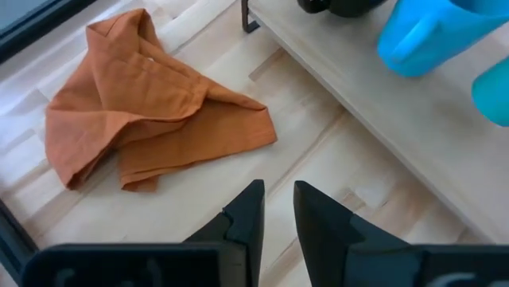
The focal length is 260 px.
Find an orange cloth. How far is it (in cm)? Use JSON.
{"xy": [151, 104], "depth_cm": 30.0}
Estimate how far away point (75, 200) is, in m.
0.289
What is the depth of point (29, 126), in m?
0.306
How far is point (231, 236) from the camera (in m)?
0.061
